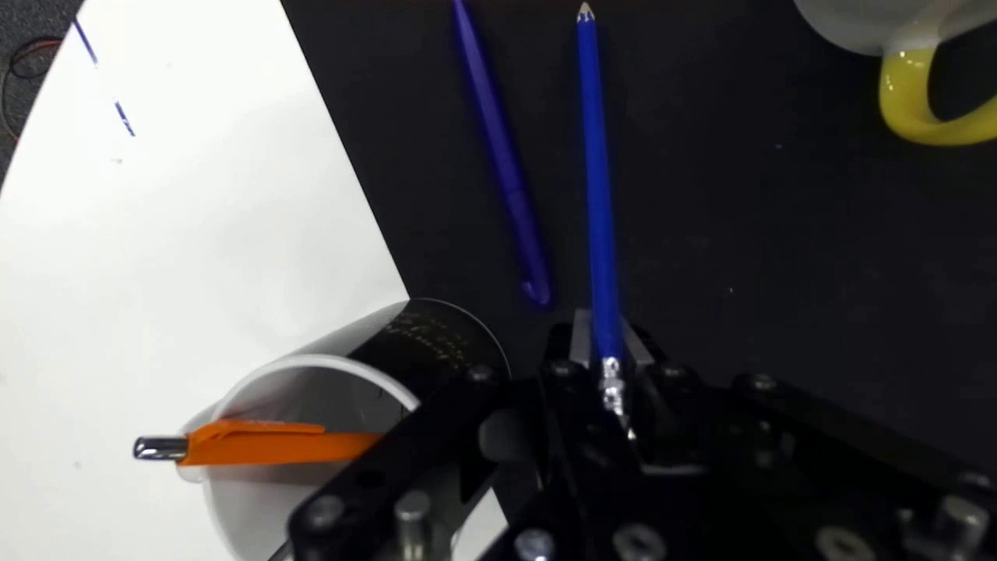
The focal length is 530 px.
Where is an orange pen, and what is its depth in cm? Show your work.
Position in the image: (234, 441)
Endpoints: (256, 421), (257, 464)
Apparent size = √((257 - 256)² + (464 - 421)²) = 43 px
True size ≈ 1.4 cm
Depth = focal length × true size / apparent size = 530 × 1.4 / 43 = 17.3 cm
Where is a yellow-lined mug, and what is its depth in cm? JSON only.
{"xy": [894, 29], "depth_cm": 18.6}
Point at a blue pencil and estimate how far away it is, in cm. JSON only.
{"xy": [607, 328], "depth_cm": 15.0}
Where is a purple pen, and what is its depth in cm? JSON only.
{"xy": [493, 119], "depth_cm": 23.2}
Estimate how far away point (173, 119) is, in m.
0.27
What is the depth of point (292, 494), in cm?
20.3
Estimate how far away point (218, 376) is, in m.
0.28
